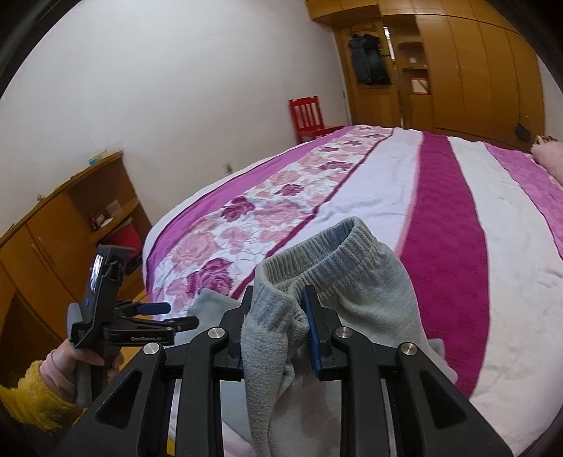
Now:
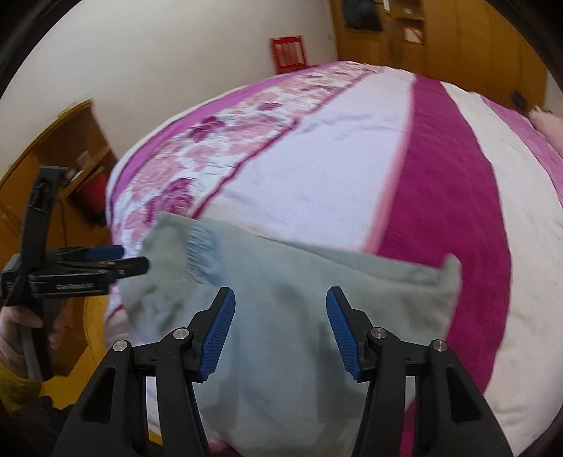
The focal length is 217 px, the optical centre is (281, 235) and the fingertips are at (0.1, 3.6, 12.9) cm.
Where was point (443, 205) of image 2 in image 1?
[432, 285]
